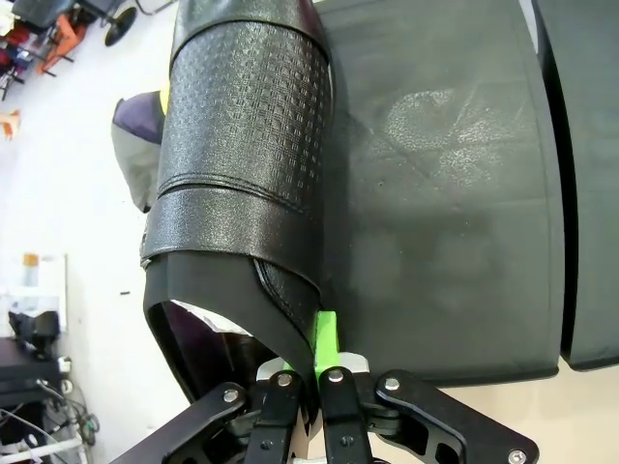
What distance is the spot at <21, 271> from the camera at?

1863 millimetres.

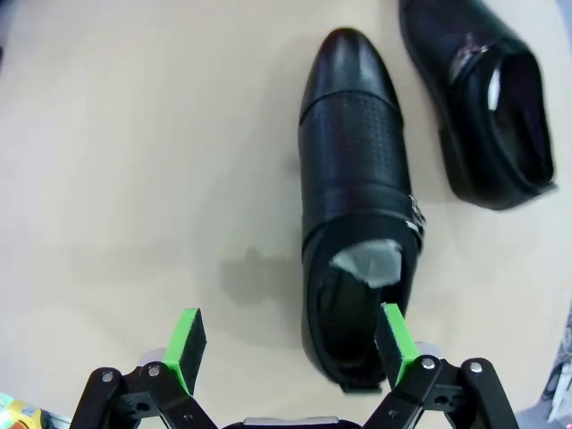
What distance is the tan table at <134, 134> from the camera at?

257 millimetres.

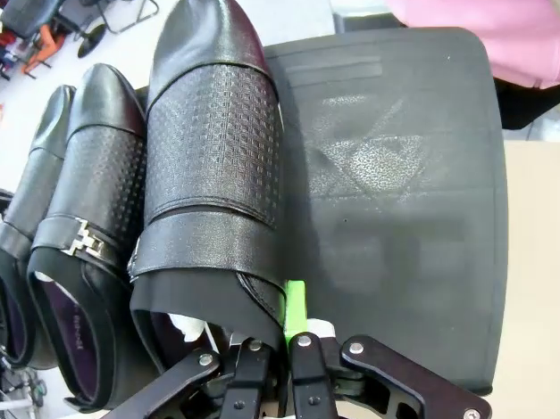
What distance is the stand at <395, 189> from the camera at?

192 millimetres.

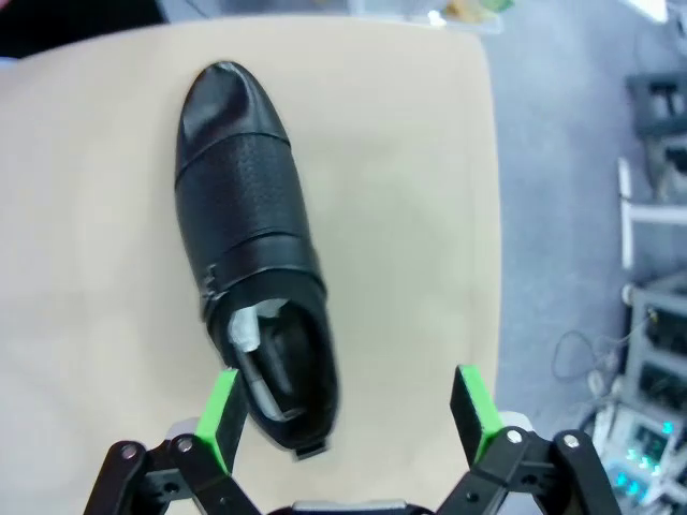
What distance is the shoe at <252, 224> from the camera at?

221 millimetres.

